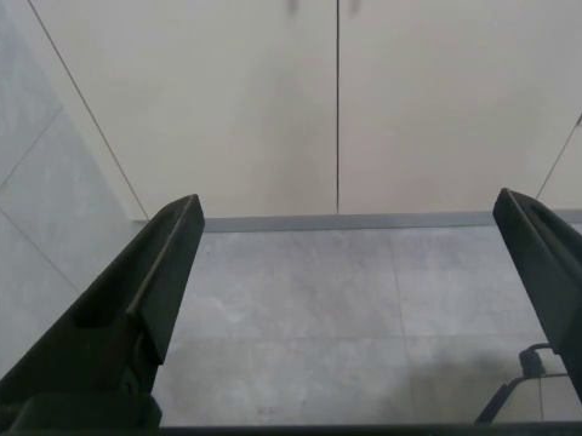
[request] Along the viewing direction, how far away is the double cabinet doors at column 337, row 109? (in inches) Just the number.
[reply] 27
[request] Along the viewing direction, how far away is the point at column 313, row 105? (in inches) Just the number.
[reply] 27
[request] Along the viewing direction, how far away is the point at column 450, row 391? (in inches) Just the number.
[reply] 29
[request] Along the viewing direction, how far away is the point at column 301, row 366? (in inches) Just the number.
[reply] 32
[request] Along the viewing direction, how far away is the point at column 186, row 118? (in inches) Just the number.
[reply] 28
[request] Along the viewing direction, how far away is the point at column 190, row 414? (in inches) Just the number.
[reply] 30
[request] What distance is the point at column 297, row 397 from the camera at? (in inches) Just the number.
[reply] 30
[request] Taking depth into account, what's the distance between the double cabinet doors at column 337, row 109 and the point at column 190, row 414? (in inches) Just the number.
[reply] 25
